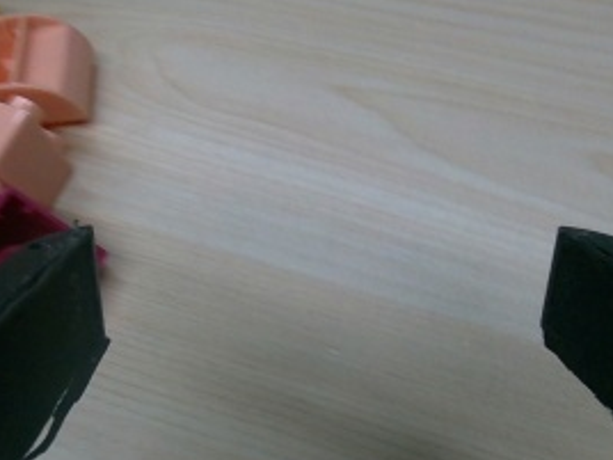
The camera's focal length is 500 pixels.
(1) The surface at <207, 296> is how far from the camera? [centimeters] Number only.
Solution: 14.3
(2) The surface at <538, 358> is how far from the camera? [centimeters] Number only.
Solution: 13.8
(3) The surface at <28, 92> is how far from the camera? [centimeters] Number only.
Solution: 14.8
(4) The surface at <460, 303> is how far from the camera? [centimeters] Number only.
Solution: 14.4
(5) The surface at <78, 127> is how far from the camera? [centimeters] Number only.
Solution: 16.7
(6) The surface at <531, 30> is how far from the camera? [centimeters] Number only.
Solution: 18.8
